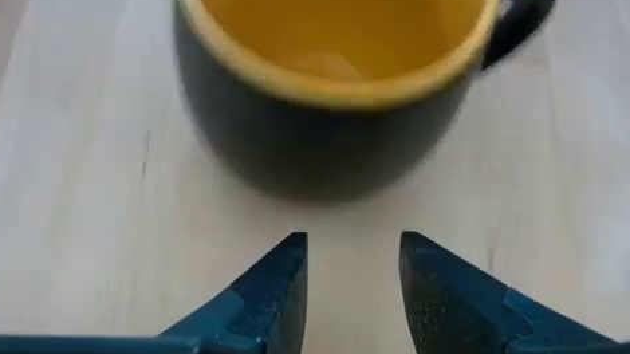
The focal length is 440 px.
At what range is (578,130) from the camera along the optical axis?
231 mm

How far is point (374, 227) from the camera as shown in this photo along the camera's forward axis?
205mm

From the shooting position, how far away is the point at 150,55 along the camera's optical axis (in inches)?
8.69

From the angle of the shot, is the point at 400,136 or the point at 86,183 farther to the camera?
the point at 86,183

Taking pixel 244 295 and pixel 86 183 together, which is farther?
pixel 86 183

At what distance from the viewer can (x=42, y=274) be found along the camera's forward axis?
0.605 ft

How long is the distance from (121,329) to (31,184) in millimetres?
79

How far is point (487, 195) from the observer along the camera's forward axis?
0.215m

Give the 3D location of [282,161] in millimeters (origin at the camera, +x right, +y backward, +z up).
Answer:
(-10, -131, 5)

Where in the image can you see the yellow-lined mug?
(342,47)

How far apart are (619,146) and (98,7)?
287mm

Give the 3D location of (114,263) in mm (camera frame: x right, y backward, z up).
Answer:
(-88, -189, -38)

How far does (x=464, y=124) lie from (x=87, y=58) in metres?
0.196

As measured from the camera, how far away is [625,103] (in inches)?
9.43

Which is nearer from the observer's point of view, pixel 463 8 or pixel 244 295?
pixel 244 295

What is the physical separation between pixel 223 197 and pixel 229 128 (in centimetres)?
8.1

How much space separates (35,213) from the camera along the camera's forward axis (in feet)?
0.628

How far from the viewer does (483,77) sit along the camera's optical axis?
0.235 meters
